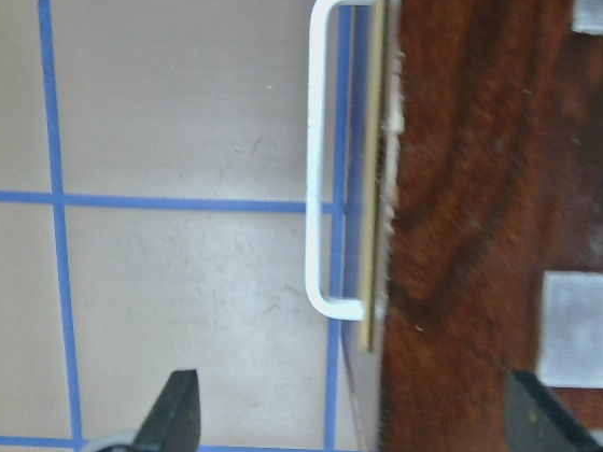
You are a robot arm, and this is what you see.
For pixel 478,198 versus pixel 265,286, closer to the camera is pixel 478,198.
